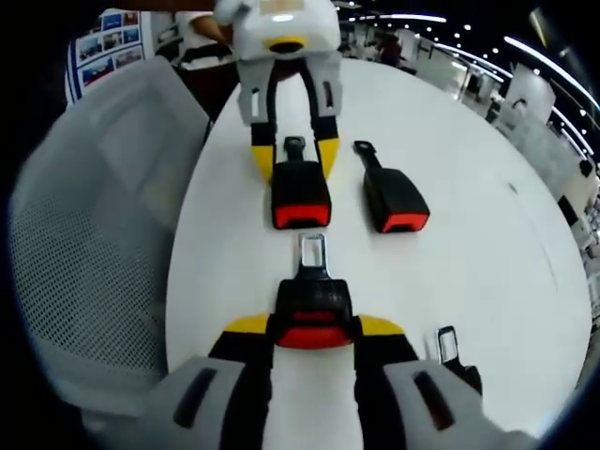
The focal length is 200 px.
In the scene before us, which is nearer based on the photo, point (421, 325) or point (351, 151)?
point (421, 325)

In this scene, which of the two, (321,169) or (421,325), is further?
(321,169)

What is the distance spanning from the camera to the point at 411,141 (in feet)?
0.96

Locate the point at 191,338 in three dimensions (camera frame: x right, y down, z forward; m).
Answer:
(-0.088, 0.084, 0.118)

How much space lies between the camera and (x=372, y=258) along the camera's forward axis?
6.40 inches

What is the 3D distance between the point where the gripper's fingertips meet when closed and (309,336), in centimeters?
1.8

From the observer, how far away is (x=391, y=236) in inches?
6.92

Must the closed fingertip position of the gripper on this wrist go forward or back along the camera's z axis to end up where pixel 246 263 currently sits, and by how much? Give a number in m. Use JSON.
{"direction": "forward", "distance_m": 0.032}

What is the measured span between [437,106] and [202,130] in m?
0.74

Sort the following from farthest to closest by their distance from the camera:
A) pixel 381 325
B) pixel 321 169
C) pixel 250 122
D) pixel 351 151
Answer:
1. pixel 351 151
2. pixel 321 169
3. pixel 250 122
4. pixel 381 325

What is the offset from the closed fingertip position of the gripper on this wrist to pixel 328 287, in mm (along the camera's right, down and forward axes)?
(11, -24, 1)

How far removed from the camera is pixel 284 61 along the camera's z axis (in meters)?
0.13

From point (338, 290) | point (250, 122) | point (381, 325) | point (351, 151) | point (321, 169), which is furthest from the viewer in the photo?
point (351, 151)

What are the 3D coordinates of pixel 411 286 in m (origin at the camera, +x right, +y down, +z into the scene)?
(0.089, 0.048, 0.148)

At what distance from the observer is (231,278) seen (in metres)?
0.15

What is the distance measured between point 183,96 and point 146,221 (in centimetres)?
23.0

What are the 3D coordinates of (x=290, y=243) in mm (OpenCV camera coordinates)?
(-14, 11, 169)

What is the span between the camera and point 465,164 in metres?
0.27

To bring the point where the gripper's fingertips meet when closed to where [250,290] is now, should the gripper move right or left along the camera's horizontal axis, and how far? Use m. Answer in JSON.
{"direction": "left", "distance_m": 0.047}

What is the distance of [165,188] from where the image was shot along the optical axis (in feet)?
0.68

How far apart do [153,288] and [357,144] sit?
0.984ft

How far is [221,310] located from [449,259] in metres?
0.21

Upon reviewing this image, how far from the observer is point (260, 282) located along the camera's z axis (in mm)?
148

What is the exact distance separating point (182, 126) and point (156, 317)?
0.902ft

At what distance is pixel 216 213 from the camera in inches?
7.32

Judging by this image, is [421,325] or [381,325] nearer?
[381,325]

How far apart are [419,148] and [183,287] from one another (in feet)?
1.24
